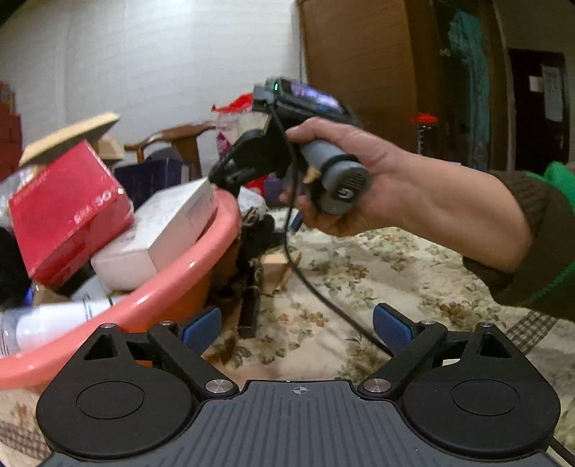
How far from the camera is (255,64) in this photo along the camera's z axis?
48.58 inches

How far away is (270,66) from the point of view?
127.6 cm

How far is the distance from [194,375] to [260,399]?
0.023 meters

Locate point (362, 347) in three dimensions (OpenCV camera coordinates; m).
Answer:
(0.052, 0.084, 0.201)

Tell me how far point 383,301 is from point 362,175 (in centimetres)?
12.8

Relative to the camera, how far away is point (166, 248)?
15.1cm

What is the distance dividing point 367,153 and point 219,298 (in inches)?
7.84

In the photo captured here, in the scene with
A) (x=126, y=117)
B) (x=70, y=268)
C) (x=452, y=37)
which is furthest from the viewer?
(x=126, y=117)

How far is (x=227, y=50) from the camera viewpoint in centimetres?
112.7

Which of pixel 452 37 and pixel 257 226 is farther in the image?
pixel 452 37

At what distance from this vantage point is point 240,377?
0.184m

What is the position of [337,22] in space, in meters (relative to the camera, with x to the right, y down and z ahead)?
(0.191, -1.075, 0.970)

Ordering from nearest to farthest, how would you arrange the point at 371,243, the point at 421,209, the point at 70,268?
1. the point at 70,268
2. the point at 421,209
3. the point at 371,243

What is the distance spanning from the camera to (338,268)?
1.021 ft

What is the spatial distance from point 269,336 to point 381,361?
0.320ft

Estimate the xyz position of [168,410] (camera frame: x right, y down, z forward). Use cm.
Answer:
(-3.0, 3.9, 4.8)

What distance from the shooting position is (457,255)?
0.982 feet

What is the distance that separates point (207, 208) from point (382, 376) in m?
0.194

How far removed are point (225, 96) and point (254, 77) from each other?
0.201 metres

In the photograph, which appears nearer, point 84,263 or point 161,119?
point 84,263

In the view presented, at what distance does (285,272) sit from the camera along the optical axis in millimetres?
311

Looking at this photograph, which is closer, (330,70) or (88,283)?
(88,283)

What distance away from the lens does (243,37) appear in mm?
1130
